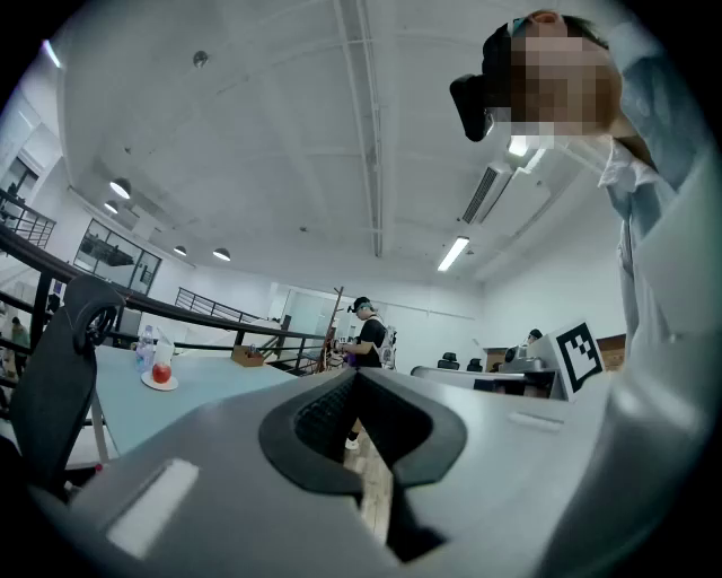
Is the spot at pixel (x=319, y=317) more in the foreground than the spot at pixel (x=434, y=241)? Return a boolean. Answer: False
Work out how far the spot at pixel (x=271, y=276) is from the camera's viewpoint. (in metres) Answer: Approximately 4.76m
Distance of the spot at pixel (x=387, y=130) from the lens? (in metres) Answer: Approximately 1.65m
